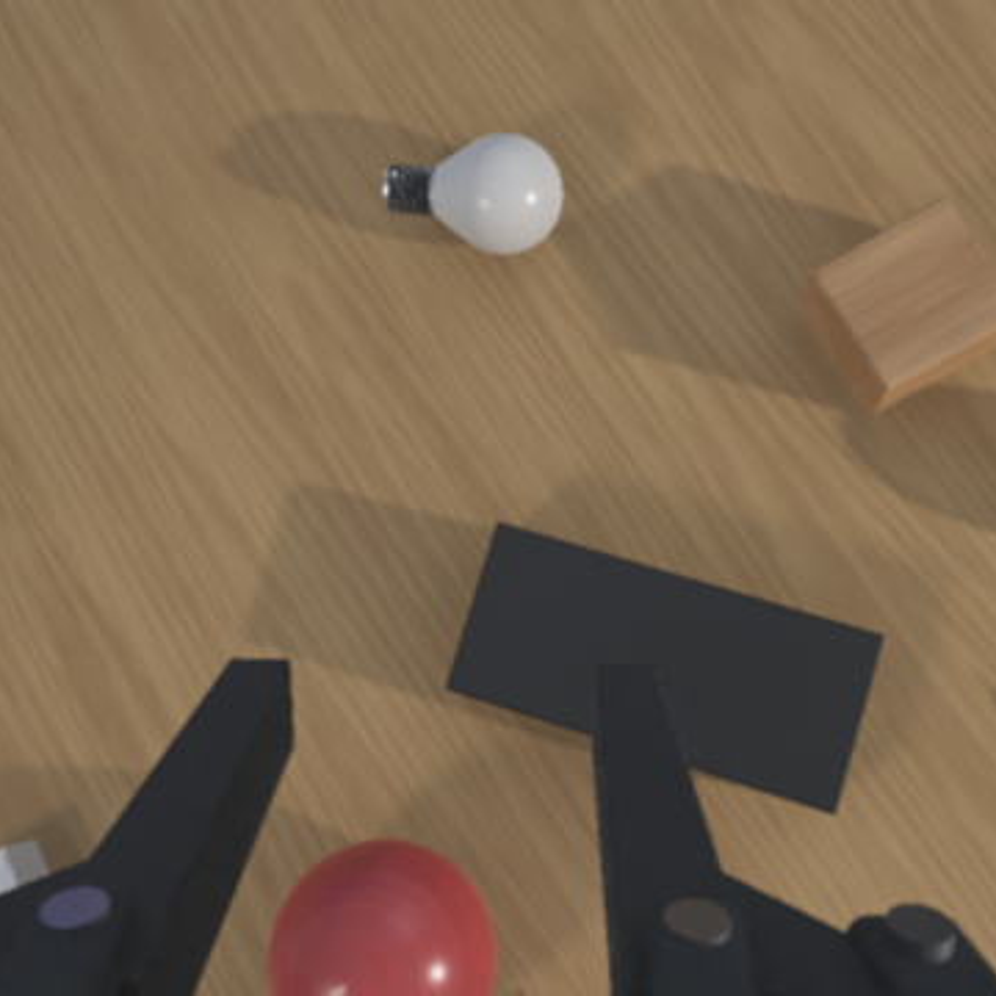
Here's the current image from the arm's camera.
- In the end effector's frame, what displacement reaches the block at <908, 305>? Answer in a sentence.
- In the tool frame, the block at <908, 305> is offset from the fingertips by 12.0 cm right, 0.9 cm up and 24.4 cm forward.
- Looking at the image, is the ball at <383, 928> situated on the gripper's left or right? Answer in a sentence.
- The side of the gripper that the ball at <383, 928> is on is the left.
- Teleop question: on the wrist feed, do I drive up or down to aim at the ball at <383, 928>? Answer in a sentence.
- To point straight at the ball at <383, 928>, the robot's hand shifts in its camera picture down.
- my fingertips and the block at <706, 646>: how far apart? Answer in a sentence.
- The separation between the fingertips and the block at <706, 646> measures 23.7 cm.
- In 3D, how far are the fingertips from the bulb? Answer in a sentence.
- The gap between the jaw tips and the bulb is about 28.0 cm.
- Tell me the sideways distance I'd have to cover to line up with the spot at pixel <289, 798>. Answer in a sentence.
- The lateral shift required before the jaws line up with the spot at pixel <289, 798> is 7.2 cm left.
